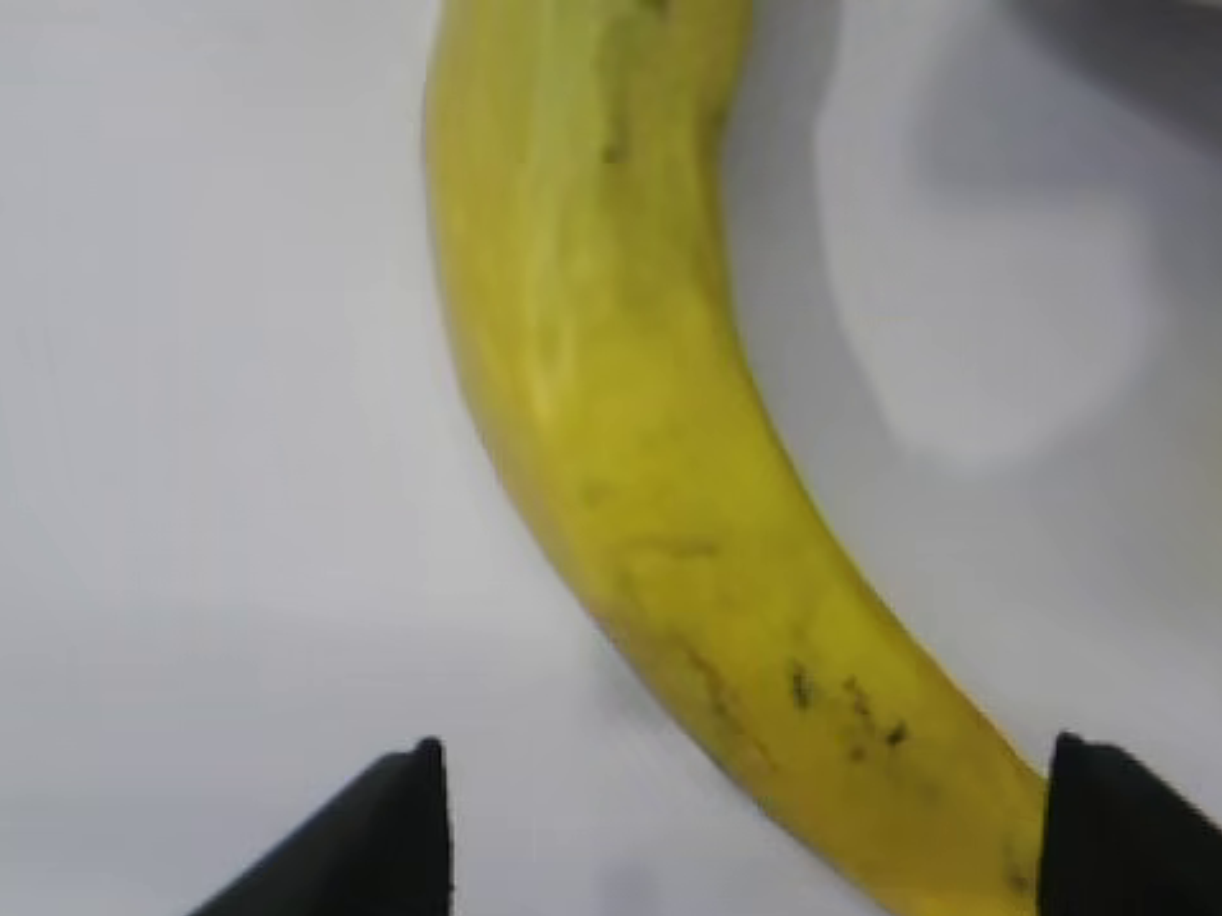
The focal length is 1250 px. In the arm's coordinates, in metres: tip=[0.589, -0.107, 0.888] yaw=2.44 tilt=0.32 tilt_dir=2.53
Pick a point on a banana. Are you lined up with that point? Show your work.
Banana: pixel (679, 511)
Going straight down, the gripper lands at: (637, 649)
Offset right in the image ~ 0.006 m
Offset up in the image ~ 0.017 m
Image right, in the arm's axes = (cos(yaw), sin(yaw)) = (cos(2.44), sin(2.44)) = (-0.764, 0.645)
Image up, in the arm's axes = (-sin(yaw), cos(yaw)) = (-0.645, -0.764)
Move = offset right * image right + offset up * image up = 0.006 * (-0.764, 0.645) + 0.017 * (-0.645, -0.764) = (-0.016, -0.009) m
Goal = tip + move = (0.589, -0.107) + (-0.016, -0.009) = (0.573, -0.116) m
Length of the move = sqrt((-0.016)**2 + (-0.009)**2) = 0.018 m
Lined up (within 0.02 m)? 0.018 < 0.02, so yes
